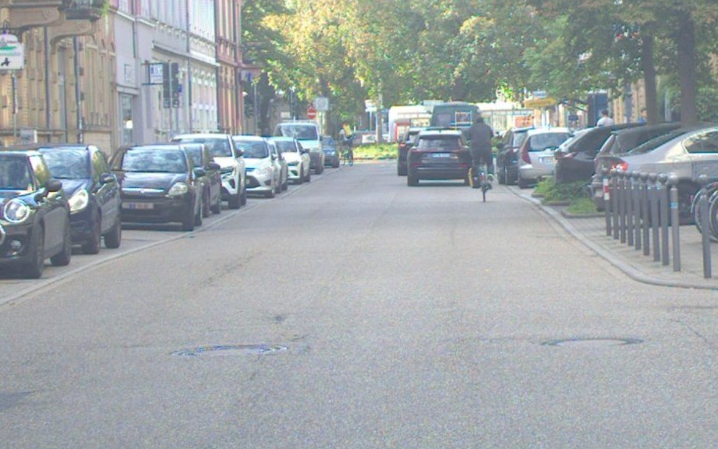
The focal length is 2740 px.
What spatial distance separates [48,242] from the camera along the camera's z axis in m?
30.2

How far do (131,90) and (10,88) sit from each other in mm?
20738

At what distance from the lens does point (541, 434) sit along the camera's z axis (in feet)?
43.7

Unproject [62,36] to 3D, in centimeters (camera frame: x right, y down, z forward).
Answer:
(-678, -426, 6269)

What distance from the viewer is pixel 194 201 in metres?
46.5

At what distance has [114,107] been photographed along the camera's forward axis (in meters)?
70.3

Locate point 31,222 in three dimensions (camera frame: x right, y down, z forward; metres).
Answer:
(-3.57, -0.01, 30.02)

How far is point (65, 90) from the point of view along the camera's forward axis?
63660 millimetres

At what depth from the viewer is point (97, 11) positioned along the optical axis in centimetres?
6470

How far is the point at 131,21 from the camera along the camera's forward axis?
3000 inches

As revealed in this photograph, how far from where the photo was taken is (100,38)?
227 ft

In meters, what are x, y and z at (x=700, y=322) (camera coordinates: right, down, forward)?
(2.53, 0.73, 20.28)

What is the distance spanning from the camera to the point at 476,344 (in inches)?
738
